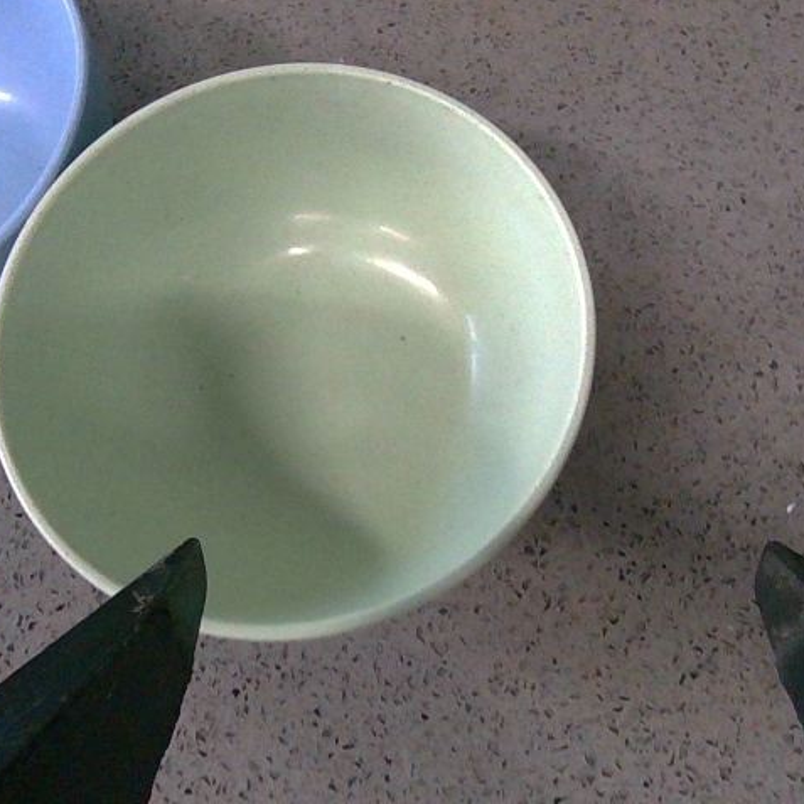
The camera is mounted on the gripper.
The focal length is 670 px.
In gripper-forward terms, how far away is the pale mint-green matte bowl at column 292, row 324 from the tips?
11.3 cm or so.
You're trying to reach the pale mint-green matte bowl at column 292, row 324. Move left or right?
Left.
